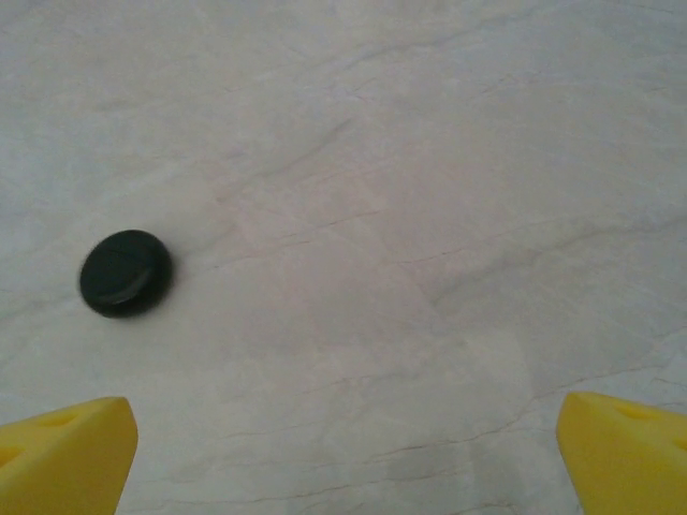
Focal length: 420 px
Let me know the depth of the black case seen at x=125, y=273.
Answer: ~21.8 centimeters.
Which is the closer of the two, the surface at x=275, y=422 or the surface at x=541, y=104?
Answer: The surface at x=275, y=422.
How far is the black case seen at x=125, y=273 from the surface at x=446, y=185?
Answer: ~17.6 centimeters.
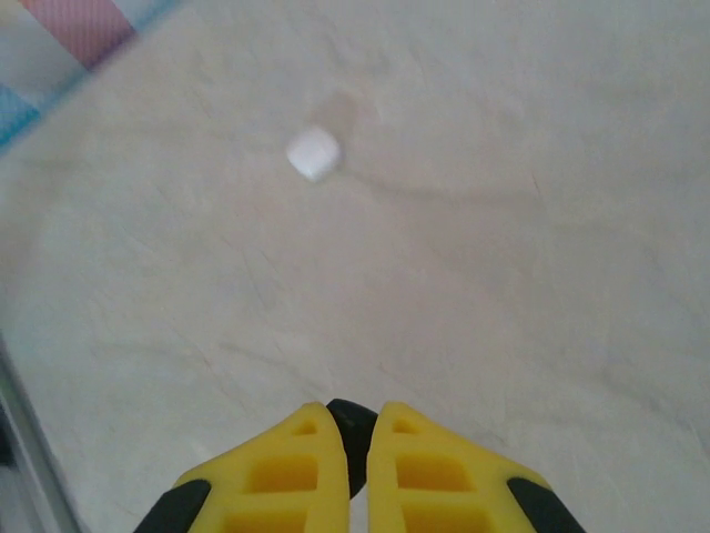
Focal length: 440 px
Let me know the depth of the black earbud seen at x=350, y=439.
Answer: ~8.0 centimeters.
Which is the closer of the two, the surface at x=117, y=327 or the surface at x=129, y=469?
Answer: The surface at x=129, y=469.
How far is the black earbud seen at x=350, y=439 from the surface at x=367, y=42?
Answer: ~46.9 centimeters.
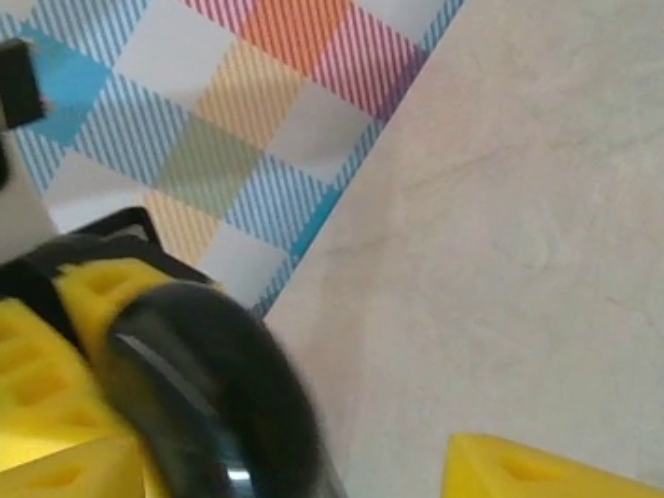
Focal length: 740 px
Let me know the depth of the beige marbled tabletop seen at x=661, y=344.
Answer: ~40.1 centimeters.
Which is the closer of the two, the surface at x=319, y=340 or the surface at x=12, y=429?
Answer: The surface at x=12, y=429.
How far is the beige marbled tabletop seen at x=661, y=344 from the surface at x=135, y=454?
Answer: ~36.9 centimeters.
